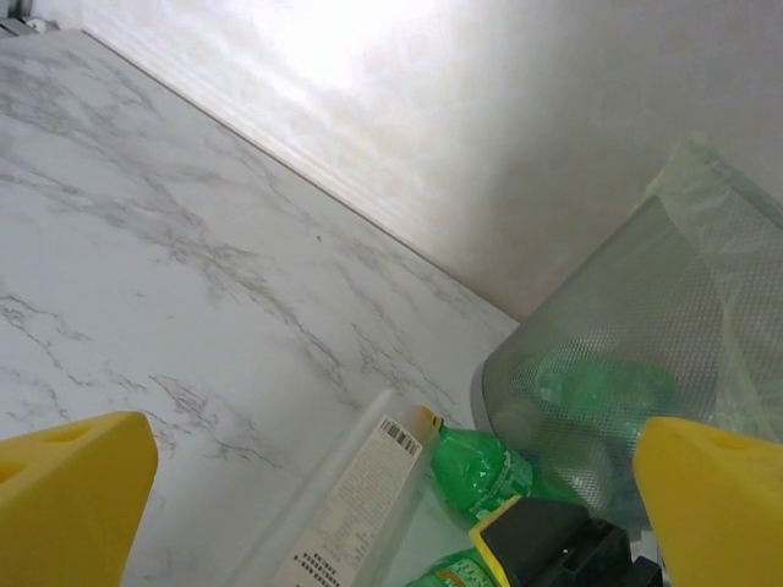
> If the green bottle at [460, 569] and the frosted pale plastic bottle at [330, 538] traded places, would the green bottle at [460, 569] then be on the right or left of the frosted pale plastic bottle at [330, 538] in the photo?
left
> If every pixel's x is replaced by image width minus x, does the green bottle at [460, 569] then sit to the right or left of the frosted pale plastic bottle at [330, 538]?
left
